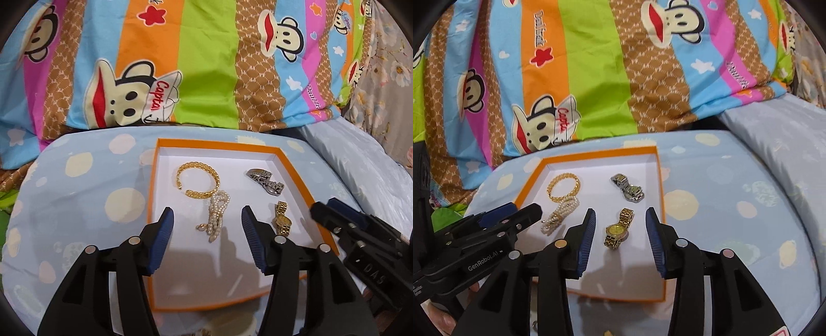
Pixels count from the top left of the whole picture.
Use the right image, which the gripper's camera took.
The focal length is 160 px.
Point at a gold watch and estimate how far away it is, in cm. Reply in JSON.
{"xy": [618, 228], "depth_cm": 16.8}
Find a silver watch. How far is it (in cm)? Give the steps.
Pixel: (629, 187)
Opposite edges: (617, 173), (640, 201)
Size in the image = √((640 − 617)² + (201 − 173)²) = 36 px
True size ≈ 4.9 cm
Distance = focal length × true size / size in the image = 160 × 4.9 / 36 = 21.8 cm
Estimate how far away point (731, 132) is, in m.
0.28
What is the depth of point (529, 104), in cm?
34.3
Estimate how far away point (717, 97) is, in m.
0.30
